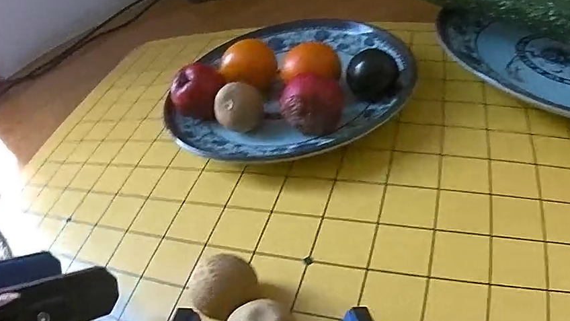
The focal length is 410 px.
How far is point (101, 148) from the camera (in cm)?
25.6
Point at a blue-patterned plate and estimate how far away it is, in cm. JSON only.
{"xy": [555, 77], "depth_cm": 19.4}
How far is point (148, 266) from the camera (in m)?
0.178
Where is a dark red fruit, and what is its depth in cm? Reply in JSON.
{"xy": [312, 101], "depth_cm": 18.6}
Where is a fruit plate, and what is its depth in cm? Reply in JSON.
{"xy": [275, 140], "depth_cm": 20.8}
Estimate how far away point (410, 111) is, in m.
0.208
